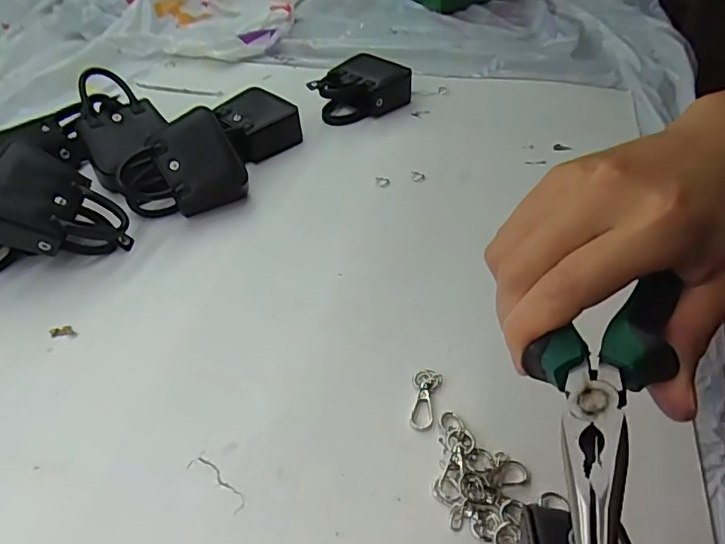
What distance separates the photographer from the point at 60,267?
0.414m

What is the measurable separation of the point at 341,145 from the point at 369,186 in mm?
69

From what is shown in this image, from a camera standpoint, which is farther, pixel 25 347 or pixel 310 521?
pixel 25 347

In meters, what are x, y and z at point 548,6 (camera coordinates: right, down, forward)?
(0.261, -0.371, 0.753)

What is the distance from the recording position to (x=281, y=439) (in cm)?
30.9

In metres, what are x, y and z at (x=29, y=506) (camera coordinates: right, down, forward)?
(-0.177, 0.124, 0.285)

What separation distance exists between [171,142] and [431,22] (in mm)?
456

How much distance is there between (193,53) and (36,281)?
384mm

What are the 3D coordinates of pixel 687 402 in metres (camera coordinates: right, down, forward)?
(0.108, 0.043, 0.179)

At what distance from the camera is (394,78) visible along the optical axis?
1.799ft

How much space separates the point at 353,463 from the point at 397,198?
0.811 ft

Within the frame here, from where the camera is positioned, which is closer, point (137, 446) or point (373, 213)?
point (137, 446)

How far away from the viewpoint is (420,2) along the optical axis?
0.776m

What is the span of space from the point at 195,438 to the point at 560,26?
659 mm

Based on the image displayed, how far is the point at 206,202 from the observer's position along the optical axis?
1.448ft

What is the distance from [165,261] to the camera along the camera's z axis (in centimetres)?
42.6

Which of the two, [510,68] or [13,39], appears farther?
[13,39]

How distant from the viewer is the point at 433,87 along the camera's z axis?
60.4 centimetres

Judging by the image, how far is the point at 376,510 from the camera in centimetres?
27.8

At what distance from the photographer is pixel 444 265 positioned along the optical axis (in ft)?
1.333

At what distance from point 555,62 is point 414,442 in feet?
1.659

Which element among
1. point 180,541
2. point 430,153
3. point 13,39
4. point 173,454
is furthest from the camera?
point 13,39

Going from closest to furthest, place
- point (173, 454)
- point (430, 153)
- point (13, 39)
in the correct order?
1. point (173, 454)
2. point (430, 153)
3. point (13, 39)
